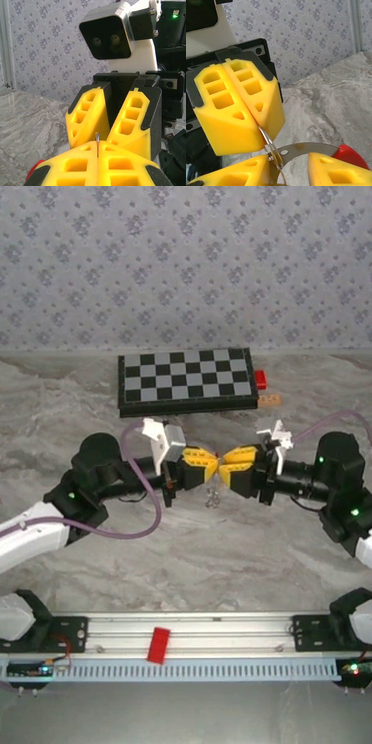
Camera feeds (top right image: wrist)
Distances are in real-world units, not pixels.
**Question:** How far is the spot at pixel (306,73) away from the spot at pixel (263,64)?
**Answer:** 74.1 centimetres

**Question:** If you measured straight from the spot at pixel (341,47) to the spot at pixel (239,76) with a ruler, what would you get?
**Answer:** 83.3 centimetres

**Question:** What margin of depth does the spot at pixel (341,47) have over the spot at pixel (345,163)?
**Answer:** 76.9 centimetres

